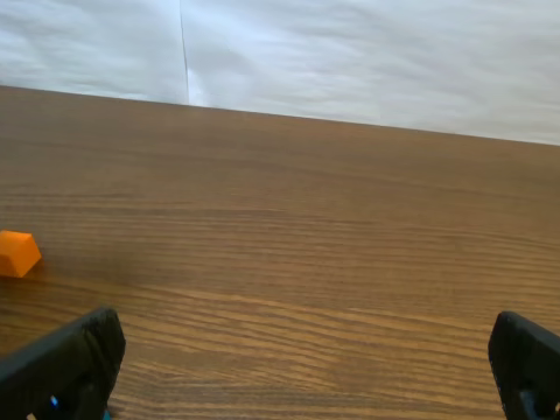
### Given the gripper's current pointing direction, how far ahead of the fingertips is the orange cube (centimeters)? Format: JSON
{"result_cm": 17.2}

